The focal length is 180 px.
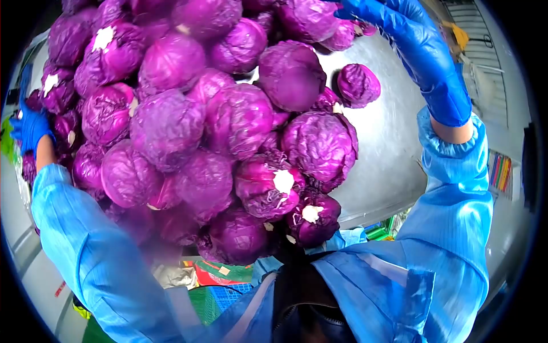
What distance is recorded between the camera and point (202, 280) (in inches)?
44.47

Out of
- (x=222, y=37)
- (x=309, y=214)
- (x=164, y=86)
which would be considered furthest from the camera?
(x=309, y=214)

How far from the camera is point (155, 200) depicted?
293mm

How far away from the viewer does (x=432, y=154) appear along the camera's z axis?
0.503 feet

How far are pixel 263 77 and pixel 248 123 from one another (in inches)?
2.95

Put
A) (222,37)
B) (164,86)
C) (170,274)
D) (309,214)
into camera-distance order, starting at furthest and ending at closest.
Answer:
(170,274) > (309,214) > (222,37) > (164,86)

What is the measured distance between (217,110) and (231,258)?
245mm

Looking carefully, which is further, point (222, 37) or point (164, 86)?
point (222, 37)

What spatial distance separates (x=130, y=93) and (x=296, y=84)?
261mm

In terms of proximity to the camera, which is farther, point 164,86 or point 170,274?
point 170,274

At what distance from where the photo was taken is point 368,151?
46.8 cm

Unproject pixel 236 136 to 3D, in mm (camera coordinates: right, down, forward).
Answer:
(-41, -41, 228)

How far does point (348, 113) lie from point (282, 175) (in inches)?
12.48

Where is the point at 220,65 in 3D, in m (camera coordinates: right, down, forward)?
(-0.083, -0.179, 0.265)

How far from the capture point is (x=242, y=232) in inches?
11.47

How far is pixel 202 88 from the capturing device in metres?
0.27

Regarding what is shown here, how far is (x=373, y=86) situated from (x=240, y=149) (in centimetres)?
33.0

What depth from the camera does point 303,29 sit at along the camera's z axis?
227 millimetres

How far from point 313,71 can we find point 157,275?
138.7cm

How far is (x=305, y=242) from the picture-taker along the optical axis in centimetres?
31.8

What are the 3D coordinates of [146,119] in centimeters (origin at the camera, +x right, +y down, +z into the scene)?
(-14.9, -5.8, 17.2)

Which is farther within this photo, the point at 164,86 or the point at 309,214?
the point at 309,214

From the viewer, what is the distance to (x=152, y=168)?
0.22m
